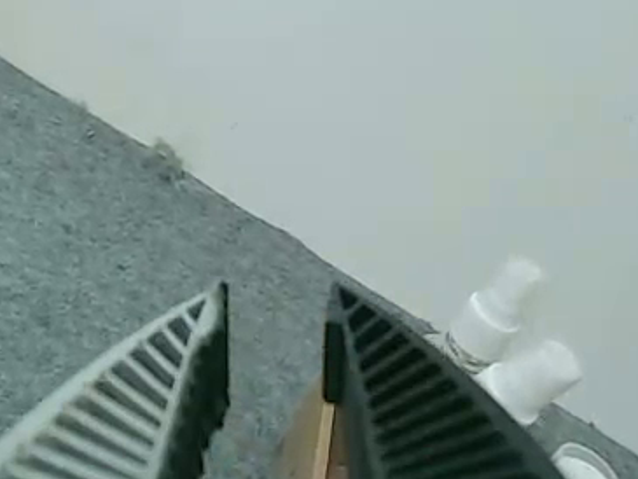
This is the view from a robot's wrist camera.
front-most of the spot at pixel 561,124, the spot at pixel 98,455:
The spot at pixel 98,455
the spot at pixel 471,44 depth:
49.7 cm
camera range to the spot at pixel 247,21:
53.3 cm
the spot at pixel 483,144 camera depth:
52.9 cm
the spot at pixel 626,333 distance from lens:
56.2 cm
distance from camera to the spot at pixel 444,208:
56.0 cm
